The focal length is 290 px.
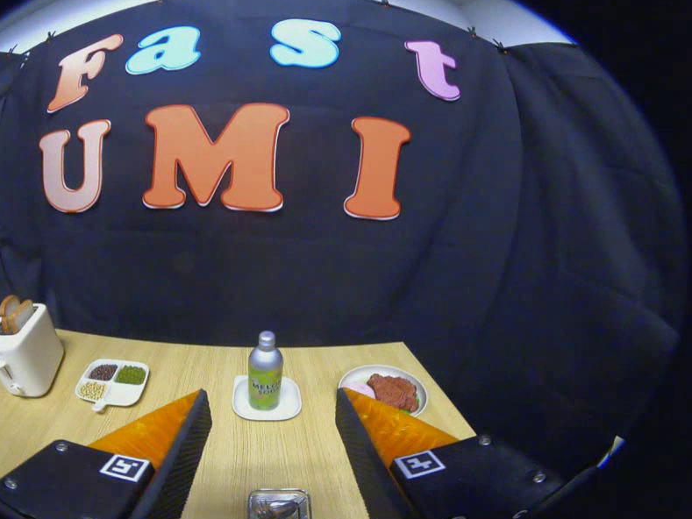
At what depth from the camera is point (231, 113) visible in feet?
1.859

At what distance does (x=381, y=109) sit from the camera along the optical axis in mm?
648

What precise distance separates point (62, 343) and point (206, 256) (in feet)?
1.783

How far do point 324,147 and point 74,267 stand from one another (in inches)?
34.24

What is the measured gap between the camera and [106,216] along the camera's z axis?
58.1 centimetres

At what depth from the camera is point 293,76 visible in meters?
0.565

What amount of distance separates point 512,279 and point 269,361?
816 mm

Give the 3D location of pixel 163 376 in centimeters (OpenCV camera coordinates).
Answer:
(-40.7, 31.4, 51.3)

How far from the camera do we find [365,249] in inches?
31.11

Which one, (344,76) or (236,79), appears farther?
(344,76)

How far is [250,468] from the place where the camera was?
0.331 meters

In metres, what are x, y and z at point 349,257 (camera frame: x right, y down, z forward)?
(0.011, -0.007, 0.789)

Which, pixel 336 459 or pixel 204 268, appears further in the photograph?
pixel 204 268

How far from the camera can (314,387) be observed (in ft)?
1.917

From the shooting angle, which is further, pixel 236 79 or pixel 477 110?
pixel 477 110

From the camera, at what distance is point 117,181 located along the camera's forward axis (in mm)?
552

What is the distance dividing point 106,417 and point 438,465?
0.615m
